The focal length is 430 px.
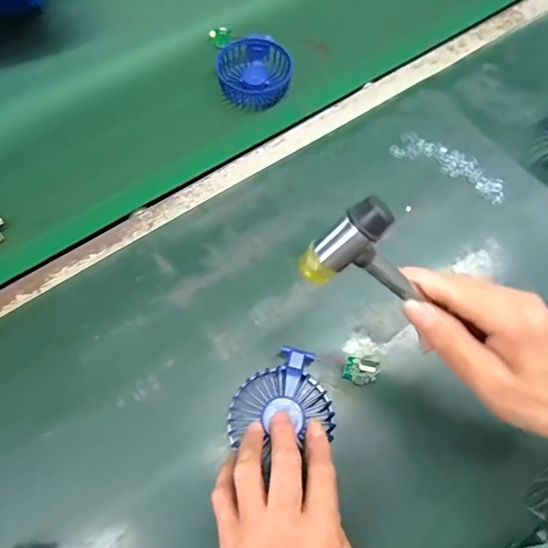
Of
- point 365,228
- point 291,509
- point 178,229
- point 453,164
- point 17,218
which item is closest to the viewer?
point 365,228

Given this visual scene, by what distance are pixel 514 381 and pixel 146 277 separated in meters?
0.308

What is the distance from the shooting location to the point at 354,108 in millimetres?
500

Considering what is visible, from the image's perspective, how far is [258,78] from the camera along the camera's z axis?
0.524 m

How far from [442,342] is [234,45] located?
0.438 meters

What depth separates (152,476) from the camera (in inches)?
13.56

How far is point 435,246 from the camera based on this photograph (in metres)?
0.441

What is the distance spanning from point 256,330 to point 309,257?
0.153 metres

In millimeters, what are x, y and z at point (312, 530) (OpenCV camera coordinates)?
(23, 153, 257)

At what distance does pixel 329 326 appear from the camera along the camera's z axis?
40.3cm

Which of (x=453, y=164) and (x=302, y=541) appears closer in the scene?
(x=302, y=541)

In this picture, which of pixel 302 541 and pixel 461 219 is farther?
pixel 461 219

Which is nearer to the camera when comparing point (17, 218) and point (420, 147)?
point (420, 147)

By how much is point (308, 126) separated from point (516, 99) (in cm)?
26.4

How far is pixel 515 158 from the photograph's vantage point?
490 millimetres

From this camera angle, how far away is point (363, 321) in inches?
15.82

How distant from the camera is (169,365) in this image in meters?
0.379

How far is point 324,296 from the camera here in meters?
0.406

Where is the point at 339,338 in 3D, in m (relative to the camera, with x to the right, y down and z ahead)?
(0.061, 0.060, 0.401)

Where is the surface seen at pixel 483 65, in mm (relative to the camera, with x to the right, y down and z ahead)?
(265, -263, 545)

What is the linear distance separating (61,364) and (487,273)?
1.340ft

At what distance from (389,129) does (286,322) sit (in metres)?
0.256

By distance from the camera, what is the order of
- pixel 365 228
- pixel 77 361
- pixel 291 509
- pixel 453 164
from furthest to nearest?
pixel 453 164
pixel 77 361
pixel 291 509
pixel 365 228
